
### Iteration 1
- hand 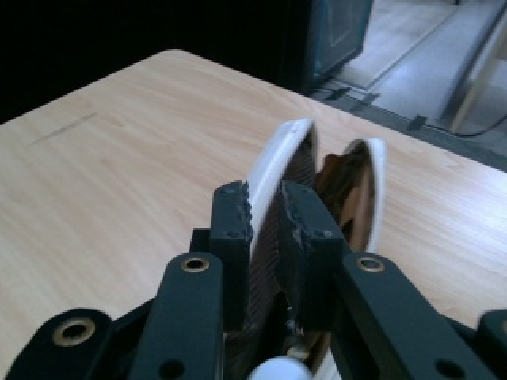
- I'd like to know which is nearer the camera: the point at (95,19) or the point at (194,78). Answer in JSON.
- {"value": "point at (194,78)"}
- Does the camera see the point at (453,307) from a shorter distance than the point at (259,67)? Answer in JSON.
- {"value": true}
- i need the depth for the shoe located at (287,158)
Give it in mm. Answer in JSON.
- {"value_mm": 196}

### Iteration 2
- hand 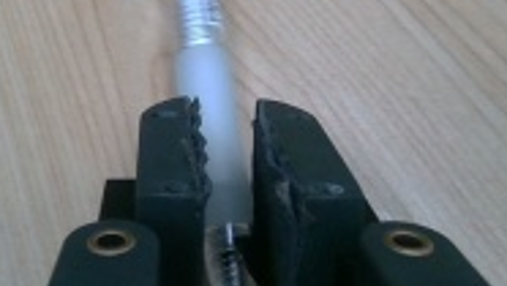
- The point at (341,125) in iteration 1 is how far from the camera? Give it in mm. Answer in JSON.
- {"value_mm": 415}

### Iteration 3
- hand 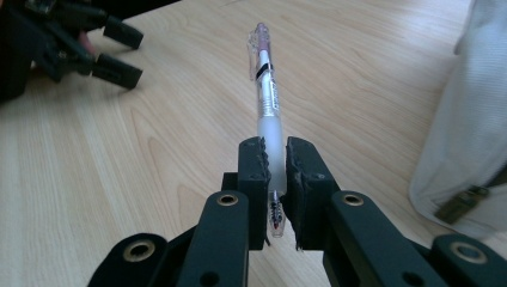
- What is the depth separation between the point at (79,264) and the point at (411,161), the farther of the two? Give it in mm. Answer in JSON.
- {"value_mm": 25}
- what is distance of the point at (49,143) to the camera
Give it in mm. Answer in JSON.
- {"value_mm": 227}
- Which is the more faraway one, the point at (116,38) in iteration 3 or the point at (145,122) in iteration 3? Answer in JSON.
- {"value": "point at (116,38) in iteration 3"}
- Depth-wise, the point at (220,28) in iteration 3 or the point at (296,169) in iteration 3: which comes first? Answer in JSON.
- {"value": "point at (296,169) in iteration 3"}
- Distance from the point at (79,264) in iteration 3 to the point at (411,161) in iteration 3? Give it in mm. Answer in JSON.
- {"value_mm": 225}
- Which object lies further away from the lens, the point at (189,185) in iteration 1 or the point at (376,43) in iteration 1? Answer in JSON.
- {"value": "point at (376,43) in iteration 1"}
